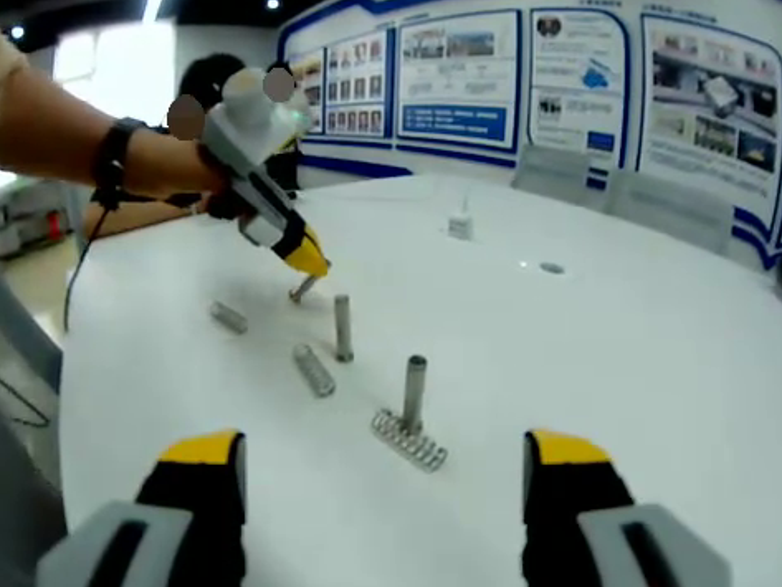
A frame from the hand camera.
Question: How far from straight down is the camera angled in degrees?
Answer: About 63°

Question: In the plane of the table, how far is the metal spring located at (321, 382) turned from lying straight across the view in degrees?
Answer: About 53°

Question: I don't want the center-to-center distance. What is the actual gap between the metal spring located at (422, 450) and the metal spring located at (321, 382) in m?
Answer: About 0.042 m

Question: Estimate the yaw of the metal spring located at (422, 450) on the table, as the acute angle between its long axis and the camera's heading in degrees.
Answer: About 44°

